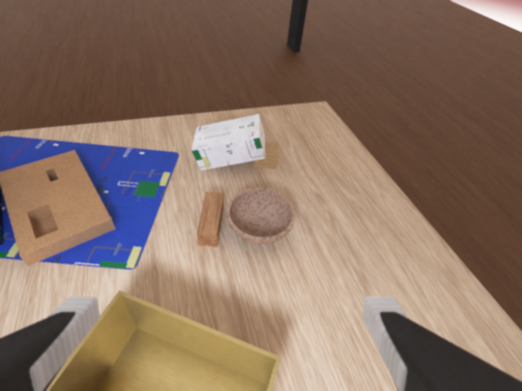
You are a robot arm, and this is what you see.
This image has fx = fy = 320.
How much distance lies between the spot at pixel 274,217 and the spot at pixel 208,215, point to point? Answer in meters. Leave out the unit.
0.109
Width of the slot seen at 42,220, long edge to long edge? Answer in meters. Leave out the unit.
0.029
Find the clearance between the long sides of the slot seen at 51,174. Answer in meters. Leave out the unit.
0.012
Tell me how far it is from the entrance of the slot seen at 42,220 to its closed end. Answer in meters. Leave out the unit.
0.023
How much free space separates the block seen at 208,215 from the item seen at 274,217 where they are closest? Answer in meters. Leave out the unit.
0.010
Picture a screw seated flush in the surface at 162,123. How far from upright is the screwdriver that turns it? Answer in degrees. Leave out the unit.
0
